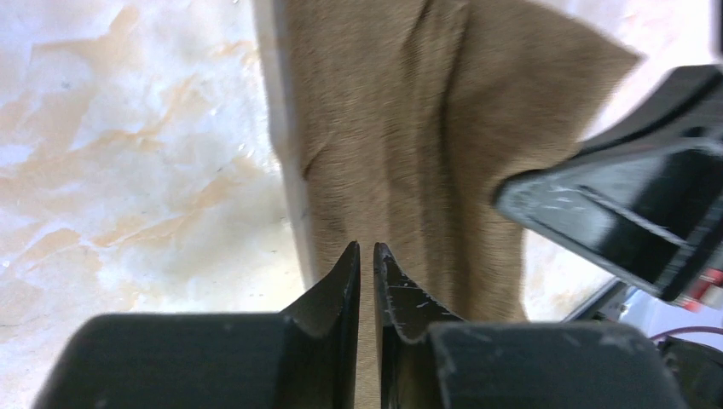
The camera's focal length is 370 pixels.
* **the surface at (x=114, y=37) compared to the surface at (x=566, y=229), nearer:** the surface at (x=114, y=37)
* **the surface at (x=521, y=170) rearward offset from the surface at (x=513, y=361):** 0.11 metres
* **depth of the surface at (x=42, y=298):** 0.12 metres
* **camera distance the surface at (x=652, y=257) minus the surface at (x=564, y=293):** -0.23 metres
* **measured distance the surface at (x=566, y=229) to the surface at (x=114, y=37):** 0.18 metres
